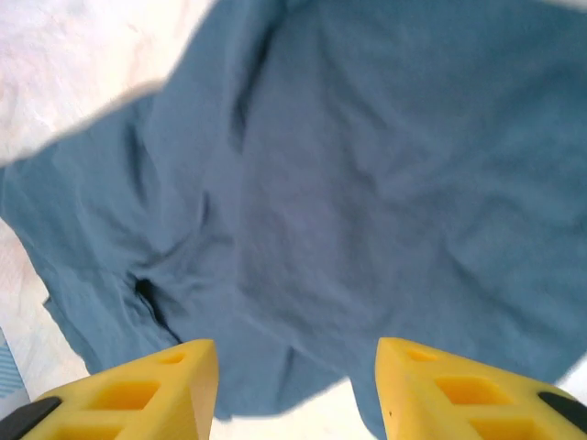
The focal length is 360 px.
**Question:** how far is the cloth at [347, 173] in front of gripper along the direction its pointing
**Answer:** roughly 10.7 centimetres

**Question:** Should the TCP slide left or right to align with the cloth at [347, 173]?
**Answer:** right

